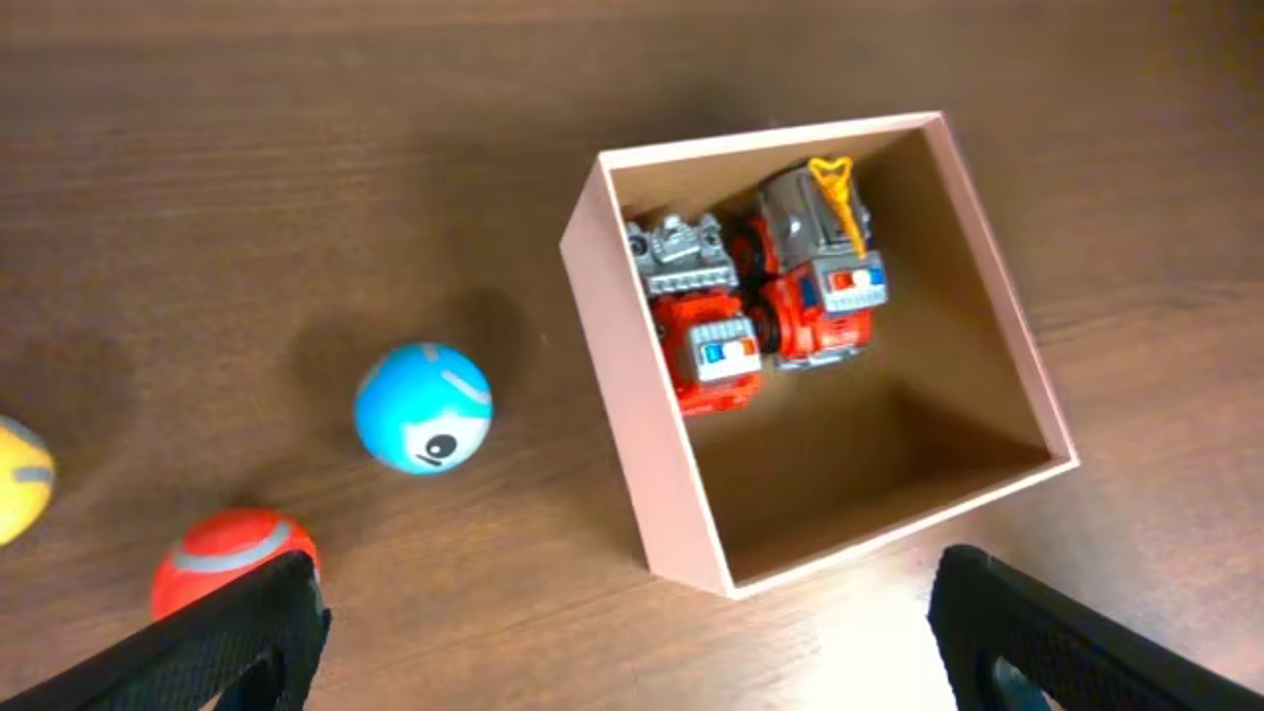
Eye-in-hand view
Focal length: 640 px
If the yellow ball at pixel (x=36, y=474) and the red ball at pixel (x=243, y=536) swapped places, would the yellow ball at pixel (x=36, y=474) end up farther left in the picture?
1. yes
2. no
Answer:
2
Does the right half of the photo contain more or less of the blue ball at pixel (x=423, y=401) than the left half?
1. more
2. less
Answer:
2
